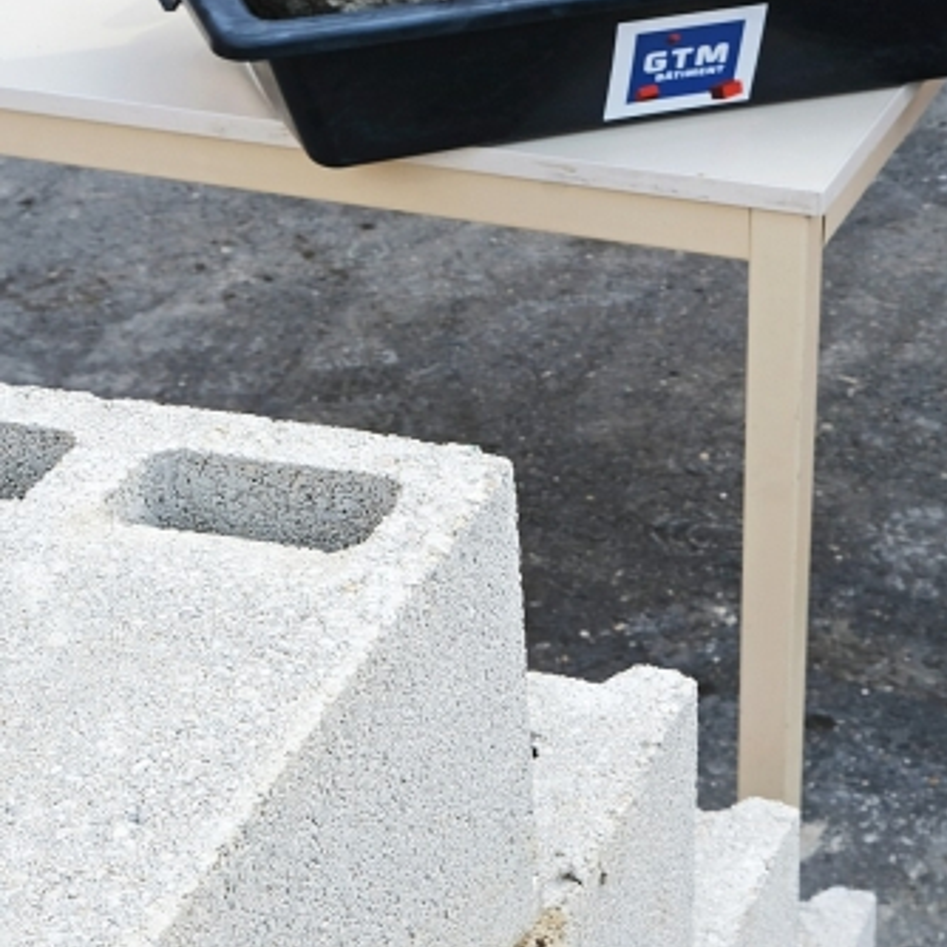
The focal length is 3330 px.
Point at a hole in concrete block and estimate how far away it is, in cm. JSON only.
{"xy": [256, 500], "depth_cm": 156.2}
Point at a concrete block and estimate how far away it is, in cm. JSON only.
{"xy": [613, 871], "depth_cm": 171.7}
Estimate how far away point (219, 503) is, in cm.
156.8
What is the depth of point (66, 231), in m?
3.477
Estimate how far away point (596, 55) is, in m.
2.028
